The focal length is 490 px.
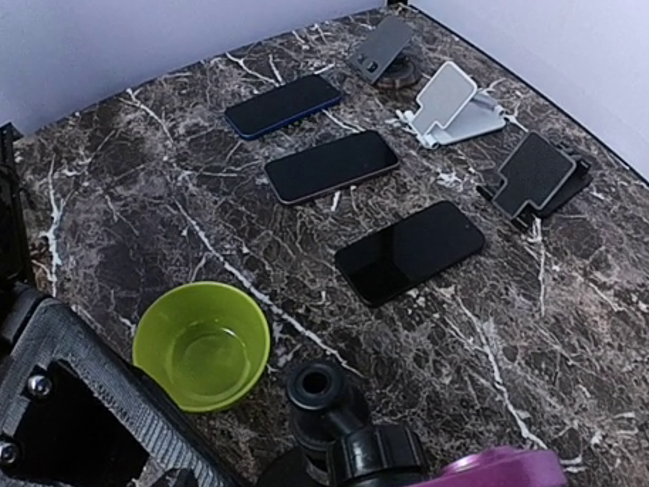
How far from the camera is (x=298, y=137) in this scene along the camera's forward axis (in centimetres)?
58.8

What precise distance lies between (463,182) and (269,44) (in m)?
0.395

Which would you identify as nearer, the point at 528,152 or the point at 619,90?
the point at 528,152

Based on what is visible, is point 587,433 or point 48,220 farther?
point 48,220

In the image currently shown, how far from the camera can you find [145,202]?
20.77 inches

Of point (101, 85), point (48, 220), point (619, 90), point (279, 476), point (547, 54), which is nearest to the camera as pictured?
point (279, 476)

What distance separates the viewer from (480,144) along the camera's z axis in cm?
58.2

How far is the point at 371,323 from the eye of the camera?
17.20 inches

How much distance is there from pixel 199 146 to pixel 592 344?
49.4 centimetres

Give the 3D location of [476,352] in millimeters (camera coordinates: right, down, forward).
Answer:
(136, 99, 416)

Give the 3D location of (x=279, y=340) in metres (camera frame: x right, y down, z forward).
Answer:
(-0.041, 0.086, 0.427)

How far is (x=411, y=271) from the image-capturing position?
0.464 m

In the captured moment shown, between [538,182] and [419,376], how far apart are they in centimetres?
24.6

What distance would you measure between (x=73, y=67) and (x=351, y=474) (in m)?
0.729

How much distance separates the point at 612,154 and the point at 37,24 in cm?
82.3

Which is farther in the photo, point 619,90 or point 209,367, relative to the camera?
point 619,90

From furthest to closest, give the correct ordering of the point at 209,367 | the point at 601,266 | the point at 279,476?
the point at 601,266 → the point at 209,367 → the point at 279,476

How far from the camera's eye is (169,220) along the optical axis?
51.0 centimetres

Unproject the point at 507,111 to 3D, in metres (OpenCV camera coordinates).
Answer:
(0.251, -0.184, 0.624)

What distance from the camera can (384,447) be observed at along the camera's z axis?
11.2cm

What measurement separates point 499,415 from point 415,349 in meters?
0.095

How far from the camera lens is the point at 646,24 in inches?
18.62

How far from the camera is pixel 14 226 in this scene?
0.505 meters
